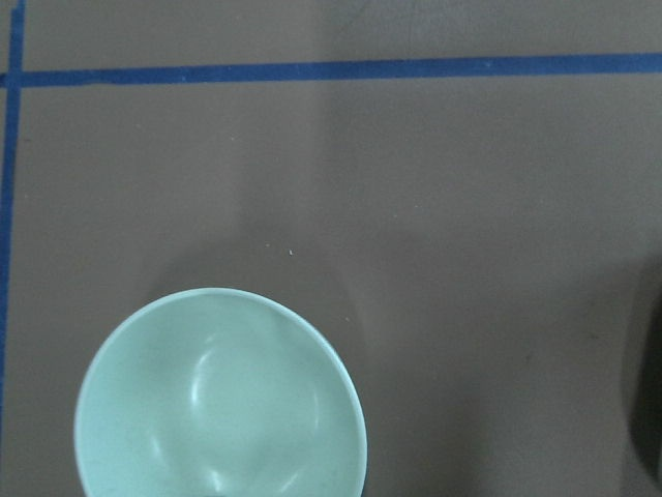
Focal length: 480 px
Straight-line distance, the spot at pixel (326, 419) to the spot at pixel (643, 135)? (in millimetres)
It comes to 215 mm.
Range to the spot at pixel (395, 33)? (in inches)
That's 10.1 in.
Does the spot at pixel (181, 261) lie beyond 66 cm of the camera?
no
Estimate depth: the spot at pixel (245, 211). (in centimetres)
26.8 cm, roughly.
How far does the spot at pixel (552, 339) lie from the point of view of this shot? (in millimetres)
Depth: 241 mm.
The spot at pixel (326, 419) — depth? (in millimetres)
249 mm.
